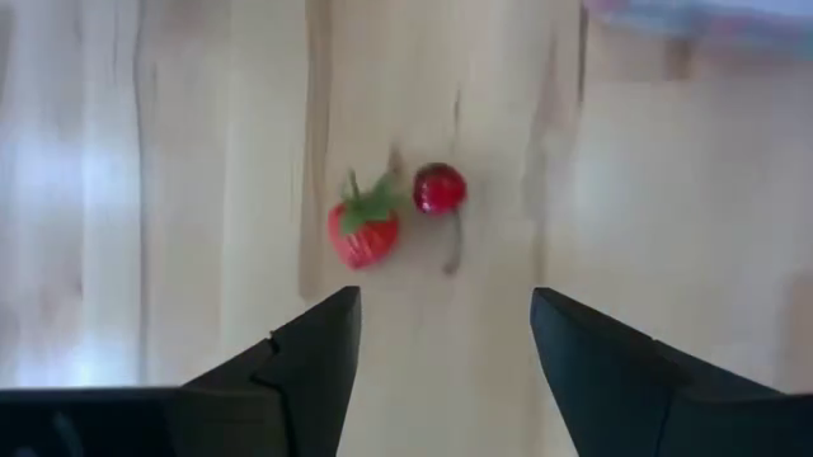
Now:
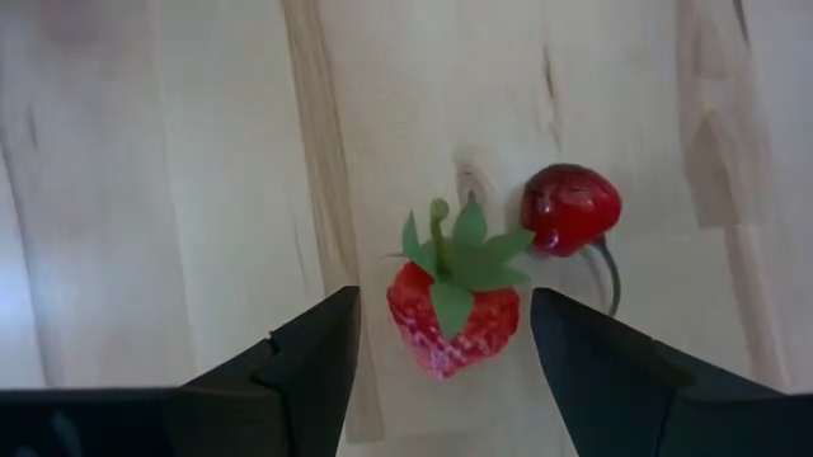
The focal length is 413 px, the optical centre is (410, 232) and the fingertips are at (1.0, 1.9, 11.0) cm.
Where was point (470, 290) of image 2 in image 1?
[366, 220]
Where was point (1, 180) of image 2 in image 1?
[132, 106]
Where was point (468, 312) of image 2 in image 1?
[361, 232]
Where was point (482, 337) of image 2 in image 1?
[368, 247]
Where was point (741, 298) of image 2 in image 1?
[533, 266]
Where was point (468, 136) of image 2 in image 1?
[401, 131]
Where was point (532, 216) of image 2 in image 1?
[415, 187]
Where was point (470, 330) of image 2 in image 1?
[362, 243]
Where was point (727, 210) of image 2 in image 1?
[540, 212]
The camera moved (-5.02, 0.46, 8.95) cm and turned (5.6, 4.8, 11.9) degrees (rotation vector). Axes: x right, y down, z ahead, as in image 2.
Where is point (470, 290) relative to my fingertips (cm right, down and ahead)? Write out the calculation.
In image 1: (366, 220)
Lens distortion: small
Corrected for the turn = (366, 220) rotated by (-5.6, -4.8, -11.9) degrees = (333, 273)
Disparity in x = 333 - 470 = -137 px
Pixels from centre = 333 - 410 = -77 px
Depth = (focal length × move right - pixels from centre × move ahead) / disparity = (413 × (-5.02) - (-77) × 8.95) / (-137) = (-2073.26 - (-689.15)) / (-137) = -1384.11 / (-137) = 10.1 cm
Right of the camera = (x - centre x) × depth / focal length = (470 - 410) × 10.1 / 413 = 1.5 cm
Down from the camera = (y - centre y) × depth / focal length = (290 - 232) × 10.1 / 413 = 1.4 cm
Offset = (right, down, depth) - fingertips = (1.5, 1.4, 10.1) - (1.0, 1.9, 11.0) = (0.5, -0.5, -0.9) cm
Would closing now pinch that exact spot? yes
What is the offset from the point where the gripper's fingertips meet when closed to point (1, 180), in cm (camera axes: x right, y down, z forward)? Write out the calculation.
In image 1: (132, 106)
Lens distortion: small
Corrected for the turn = (132, 106) rotated by (-5.6, -4.8, -11.9) degrees = (67, 208)
Disparity in x = 67 - 1 = 66 px
Pixels from centre = 67 - 410 = -343 px
Depth = (focal length × move right - pixels from centre × move ahead) / disparity = (413 × (-5.02) - (-343) × 8.95) / 66 = (-2073.26 - (-3069.85)) / 66 = 996.59 / 66 = 15.1 cm
Right of the camera = (x - centre x) × depth / focal length = (1 - 410) × 15.1 / 413 = -15.0 cm
Down from the camera = (y - centre y) × depth / focal length = (180 - 232) × 15.1 / 413 = -1.9 cm
Offset = (right, down, depth) - fingertips = (-15.0, -1.9, 15.1) - (1.0, 1.9, 11.0) = (-16.0, -3.8, 4.1) cm
Would closing now pinch that exact spot? no
